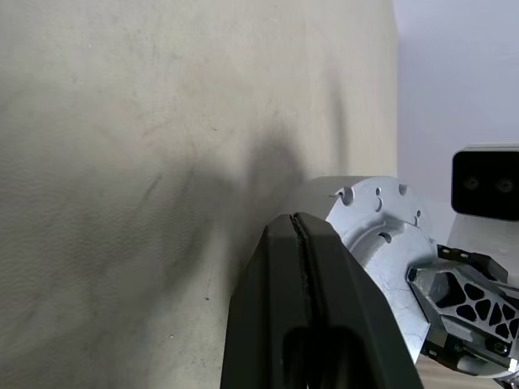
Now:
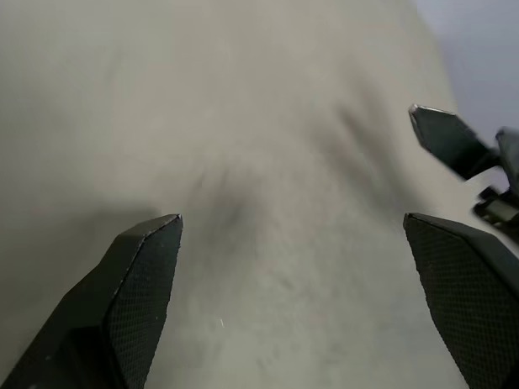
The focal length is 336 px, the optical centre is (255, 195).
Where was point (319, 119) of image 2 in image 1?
[301, 49]
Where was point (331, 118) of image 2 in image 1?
[312, 54]
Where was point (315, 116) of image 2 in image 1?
[298, 43]
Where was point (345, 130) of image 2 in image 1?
[322, 74]
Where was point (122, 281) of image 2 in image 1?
on the gripper
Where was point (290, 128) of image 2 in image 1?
[271, 45]
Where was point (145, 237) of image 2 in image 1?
on the gripper
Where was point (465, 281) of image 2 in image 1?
on the gripper
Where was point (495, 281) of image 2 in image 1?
on the gripper
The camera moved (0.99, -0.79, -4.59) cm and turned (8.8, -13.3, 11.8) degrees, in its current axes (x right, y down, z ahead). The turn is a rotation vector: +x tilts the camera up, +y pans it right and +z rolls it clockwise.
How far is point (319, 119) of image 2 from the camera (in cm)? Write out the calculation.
In image 1: (301, 49)
Lens distortion: small
With the camera's turn undone = (301, 49) rotated by (-8.8, 13.3, -11.8) degrees = (353, 87)
Parallax in x = 353 − 319 = 34 px
Pixels from centre = 353 − 255 = 98 px
Depth = (focal length × move right − pixels from centre × move ahead) ÷ parallax = (336 × 0.99 − 98 × (-4.59)) ÷ 34 = (332.64 − (-449.82)) ÷ 34 = 782.46 ÷ 34 = 23.0 cm
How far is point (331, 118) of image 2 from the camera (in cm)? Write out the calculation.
In image 1: (312, 54)
Lens distortion: small
With the camera's turn undone = (312, 54) rotated by (-8.8, 13.3, -11.8) degrees = (365, 89)
Parallax in x = 365 − 331 = 34 px
Pixels from centre = 365 − 255 = 110 px
Depth = (focal length × move right − pixels from centre × move ahead) ÷ parallax = (336 × 0.99 − 110 × (-4.59)) ÷ 34 = (332.64 − (-504.9)) ÷ 34 = 837.54 ÷ 34 = 24.6 cm
